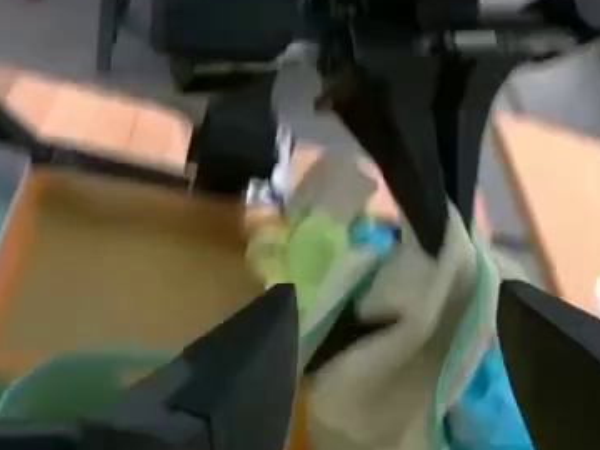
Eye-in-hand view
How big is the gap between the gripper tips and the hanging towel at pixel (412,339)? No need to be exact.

109 millimeters

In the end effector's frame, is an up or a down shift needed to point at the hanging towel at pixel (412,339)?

down

